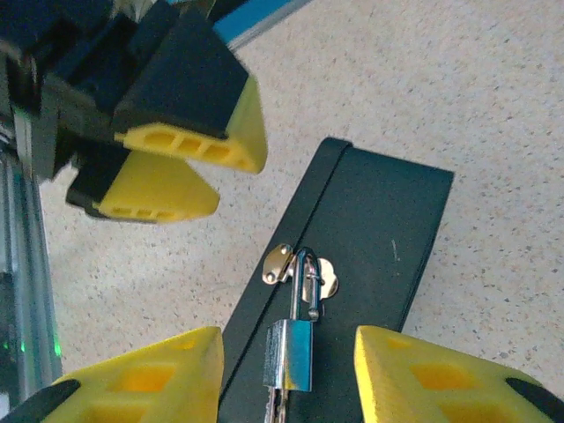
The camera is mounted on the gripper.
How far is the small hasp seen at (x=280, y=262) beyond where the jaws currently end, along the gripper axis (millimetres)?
Still 79 mm.
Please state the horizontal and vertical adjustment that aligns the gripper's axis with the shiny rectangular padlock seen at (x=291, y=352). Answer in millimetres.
The gripper should go 2 mm right and 37 mm down.
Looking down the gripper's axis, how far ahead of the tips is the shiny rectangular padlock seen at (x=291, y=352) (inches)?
Around 1.2 in forward.
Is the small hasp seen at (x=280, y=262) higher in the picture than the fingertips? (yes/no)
Yes.
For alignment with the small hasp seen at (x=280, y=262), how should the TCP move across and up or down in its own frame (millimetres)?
To center the small hasp seen at (x=280, y=262) on the tool axis, the gripper moves 3 mm left and 27 mm down.
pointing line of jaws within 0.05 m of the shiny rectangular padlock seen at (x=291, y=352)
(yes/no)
yes
